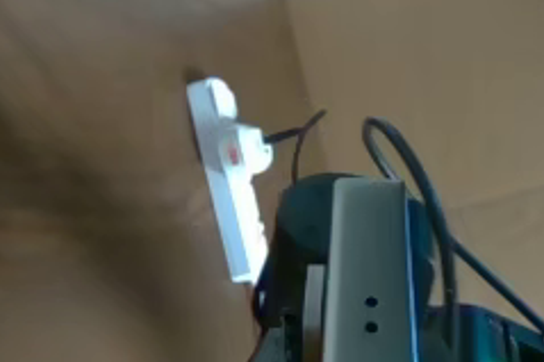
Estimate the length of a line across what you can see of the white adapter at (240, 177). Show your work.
Physical size ~ 6.0 cm
Edge pixels: (207, 185), (263, 172)
Apparent size = sqrt((263 - 207)**2 + (185 - 172)**2) = 57 px
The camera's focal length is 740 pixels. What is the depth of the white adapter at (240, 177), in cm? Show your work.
Depth = focal length * physical size / apparent size = 740 * 6.0 / 57 = 77.9 cm
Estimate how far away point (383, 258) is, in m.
0.09
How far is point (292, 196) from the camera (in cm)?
31.6
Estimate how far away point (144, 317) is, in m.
0.57
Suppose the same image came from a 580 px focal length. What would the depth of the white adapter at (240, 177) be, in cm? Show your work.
Depth = focal length * physical size / apparent size = 580 * 6.0 / 57 = 61.1 cm
